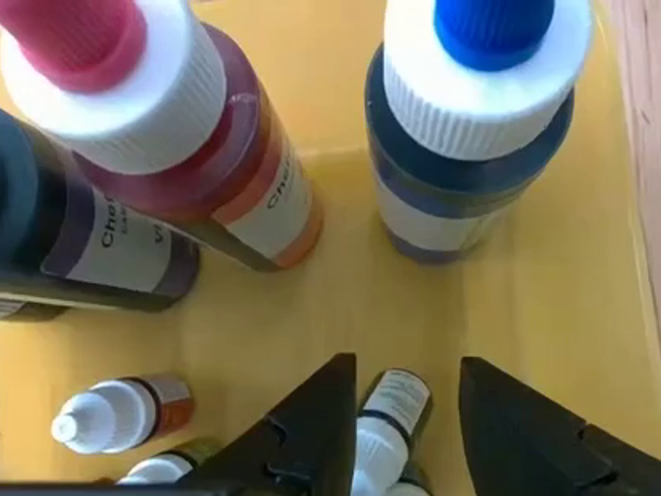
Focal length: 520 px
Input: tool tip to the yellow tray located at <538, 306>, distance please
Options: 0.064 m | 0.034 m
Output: 0.064 m
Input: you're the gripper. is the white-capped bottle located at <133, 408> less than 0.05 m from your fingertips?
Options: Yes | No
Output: No
